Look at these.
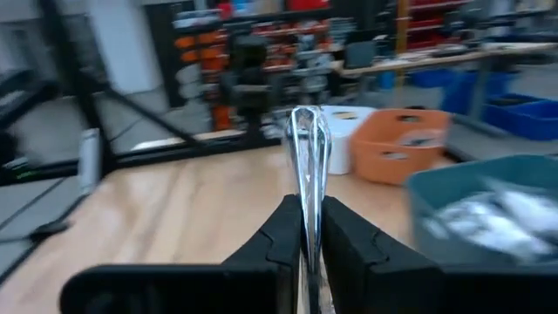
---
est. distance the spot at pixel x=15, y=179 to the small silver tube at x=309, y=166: 0.84 m.
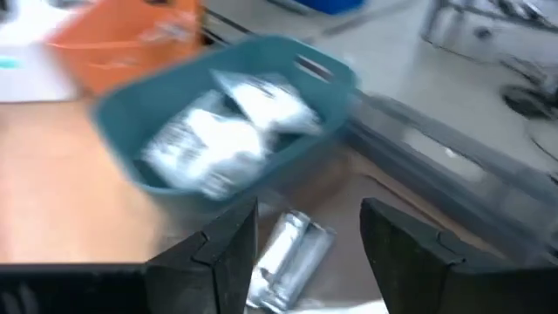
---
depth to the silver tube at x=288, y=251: 0.21 m.
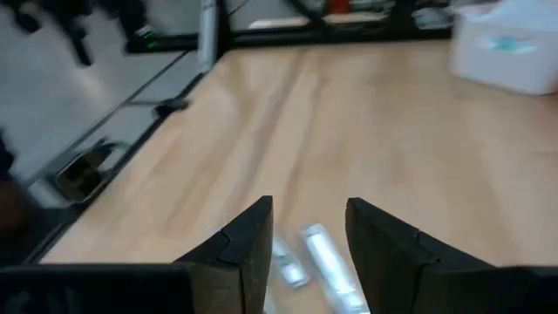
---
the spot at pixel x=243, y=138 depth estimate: 0.37 m.
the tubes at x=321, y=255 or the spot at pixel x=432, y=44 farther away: The spot at pixel x=432, y=44.
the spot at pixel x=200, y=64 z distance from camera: 0.56 m.
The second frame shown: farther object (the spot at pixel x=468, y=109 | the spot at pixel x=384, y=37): The spot at pixel x=384, y=37.
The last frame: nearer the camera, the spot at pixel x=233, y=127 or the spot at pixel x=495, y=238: The spot at pixel x=495, y=238.
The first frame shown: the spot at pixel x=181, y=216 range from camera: 0.47 m.
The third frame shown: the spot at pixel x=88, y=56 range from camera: 0.59 m.
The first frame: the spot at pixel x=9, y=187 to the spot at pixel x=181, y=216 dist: 0.50 m.
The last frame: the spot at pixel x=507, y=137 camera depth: 0.30 m.
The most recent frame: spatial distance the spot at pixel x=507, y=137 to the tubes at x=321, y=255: 0.25 m.
